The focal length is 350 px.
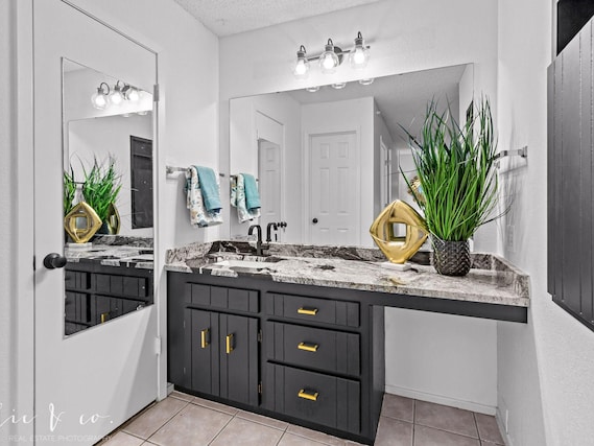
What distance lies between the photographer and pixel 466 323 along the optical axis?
201 centimetres

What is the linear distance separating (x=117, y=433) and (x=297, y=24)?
2.69 metres

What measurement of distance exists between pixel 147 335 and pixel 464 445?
5.84ft

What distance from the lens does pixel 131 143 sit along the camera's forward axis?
6.33ft

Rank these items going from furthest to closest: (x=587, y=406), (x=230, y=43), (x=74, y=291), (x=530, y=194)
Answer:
(x=230, y=43), (x=74, y=291), (x=530, y=194), (x=587, y=406)

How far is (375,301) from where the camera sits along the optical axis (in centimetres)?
163

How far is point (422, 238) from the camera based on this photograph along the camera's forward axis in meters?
1.96

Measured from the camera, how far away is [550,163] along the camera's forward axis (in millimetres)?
1045

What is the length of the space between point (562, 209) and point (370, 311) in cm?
91

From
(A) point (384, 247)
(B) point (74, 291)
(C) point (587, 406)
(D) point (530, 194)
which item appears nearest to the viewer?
(C) point (587, 406)

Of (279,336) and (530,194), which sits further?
(279,336)

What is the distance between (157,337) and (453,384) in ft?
5.85

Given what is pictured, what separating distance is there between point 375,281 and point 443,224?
47 cm

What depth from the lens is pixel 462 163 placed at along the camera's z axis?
1664 millimetres

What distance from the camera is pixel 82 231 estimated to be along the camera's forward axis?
5.44ft

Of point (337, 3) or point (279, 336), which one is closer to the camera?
point (279, 336)

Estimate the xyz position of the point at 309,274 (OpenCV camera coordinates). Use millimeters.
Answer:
(66, 269, 1822)

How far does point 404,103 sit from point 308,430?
76.1 inches

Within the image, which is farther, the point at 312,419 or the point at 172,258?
the point at 172,258

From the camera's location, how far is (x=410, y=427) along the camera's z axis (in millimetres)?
1850

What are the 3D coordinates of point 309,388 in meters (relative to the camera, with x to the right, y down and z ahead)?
(0.06, 0.83, 1.75)

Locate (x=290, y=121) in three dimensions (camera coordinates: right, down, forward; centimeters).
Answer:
(-4, -70, 240)

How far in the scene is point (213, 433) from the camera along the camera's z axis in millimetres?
1783
